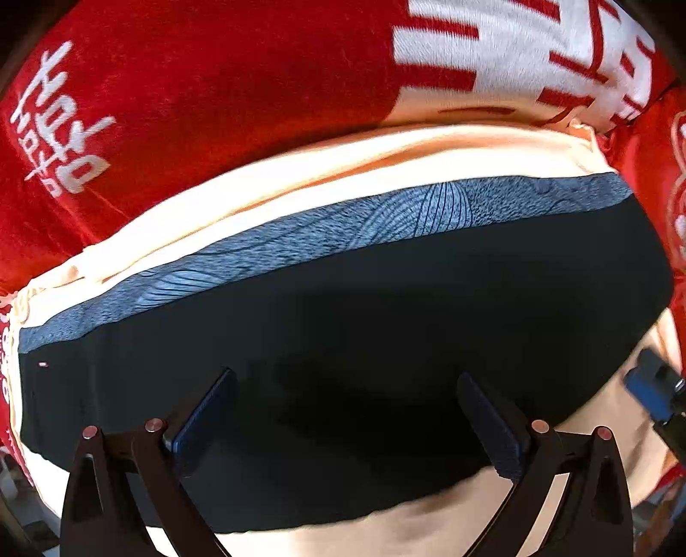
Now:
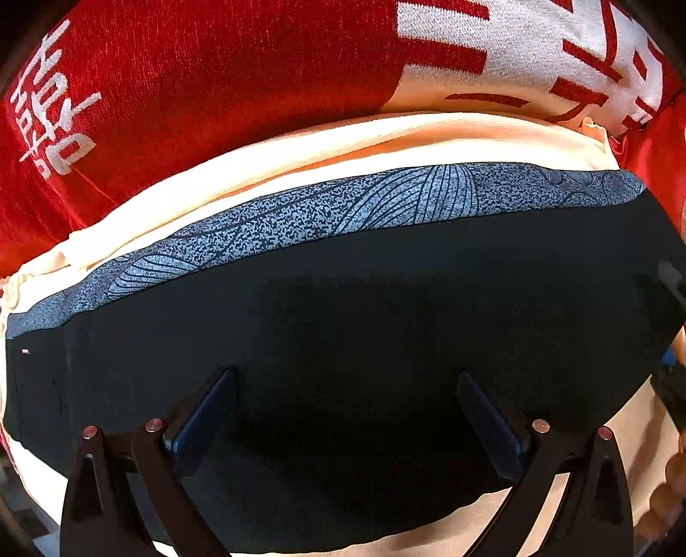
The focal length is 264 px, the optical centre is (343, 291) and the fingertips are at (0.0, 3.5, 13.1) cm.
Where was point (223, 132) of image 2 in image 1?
[236, 150]
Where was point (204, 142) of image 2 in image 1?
[218, 159]
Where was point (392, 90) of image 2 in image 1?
[390, 109]
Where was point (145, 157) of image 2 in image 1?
[160, 175]
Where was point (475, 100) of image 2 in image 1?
[467, 111]
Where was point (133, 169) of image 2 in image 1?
[147, 186]
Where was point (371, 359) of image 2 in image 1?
[375, 358]
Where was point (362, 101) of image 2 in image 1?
[363, 120]
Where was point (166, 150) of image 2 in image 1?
[180, 168]
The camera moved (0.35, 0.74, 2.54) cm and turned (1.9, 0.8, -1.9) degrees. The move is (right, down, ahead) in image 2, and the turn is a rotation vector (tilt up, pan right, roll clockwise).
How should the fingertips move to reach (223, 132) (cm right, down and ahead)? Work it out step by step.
Match in image 1: (236, 150)
Lens distortion: too large to triangulate
Depth by eye ≈ 15.0 cm
Right of the camera ≈ -8.7 cm
Down from the camera ≈ -11.5 cm
From the fingertips = (right, down, depth) − fingertips = (-8.7, -11.5, 15.0) − (0.0, 3.5, 13.1) = (-8.7, -15.0, 1.9) cm
Between the fingers? no
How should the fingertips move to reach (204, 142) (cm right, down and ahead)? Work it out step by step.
Match in image 1: (218, 159)
Lens distortion: too large to triangulate
Depth by eye ≈ 15.4 cm
Right of the camera ≈ -10.4 cm
Down from the camera ≈ -11.2 cm
From the fingertips = (right, down, depth) − fingertips = (-10.4, -11.2, 15.4) − (0.0, 3.5, 13.1) = (-10.4, -14.7, 2.3) cm
Between the fingers? no
